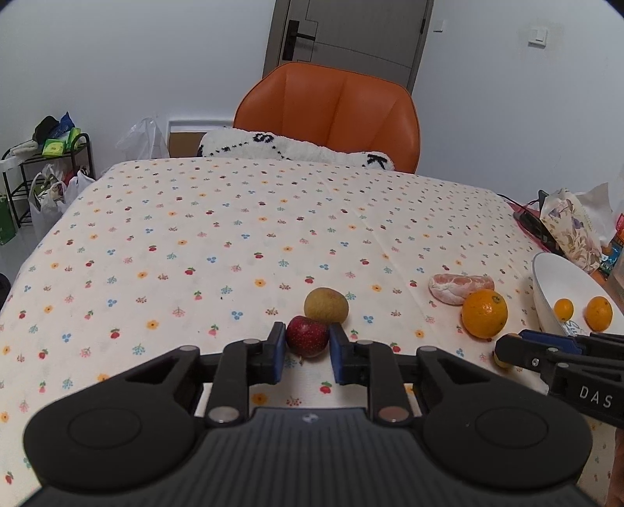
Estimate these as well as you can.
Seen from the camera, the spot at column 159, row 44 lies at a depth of 40.6 inches.
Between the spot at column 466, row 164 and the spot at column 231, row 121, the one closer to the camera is the spot at column 466, row 164.
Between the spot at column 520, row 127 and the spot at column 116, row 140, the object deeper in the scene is the spot at column 116, row 140.
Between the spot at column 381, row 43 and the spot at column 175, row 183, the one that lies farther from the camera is the spot at column 381, row 43.
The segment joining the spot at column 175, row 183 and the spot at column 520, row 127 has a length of 47.2 inches.
